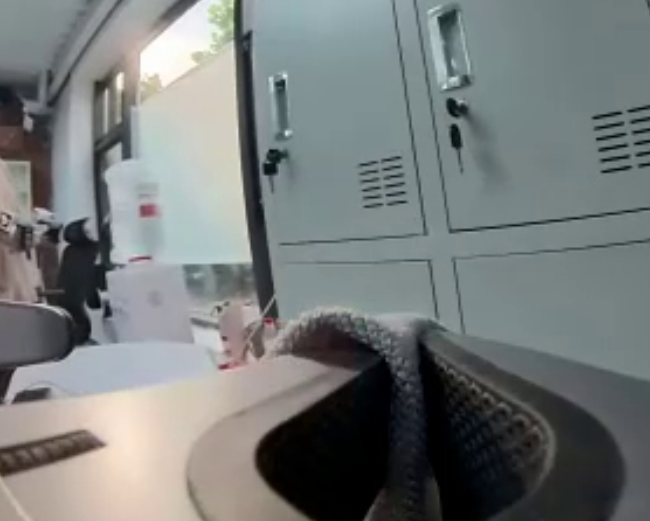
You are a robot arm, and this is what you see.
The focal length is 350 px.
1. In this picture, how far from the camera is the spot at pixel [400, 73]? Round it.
I'd say 38 centimetres.
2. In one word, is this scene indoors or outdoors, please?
Indoors
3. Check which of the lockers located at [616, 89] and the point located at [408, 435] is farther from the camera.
The lockers, by depth.
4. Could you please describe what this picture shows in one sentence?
A grey, rope-like textured object lies over a dark opening in a smooth surface, with grey metal lockers and a bright window behind it.
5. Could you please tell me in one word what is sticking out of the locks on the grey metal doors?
Keys
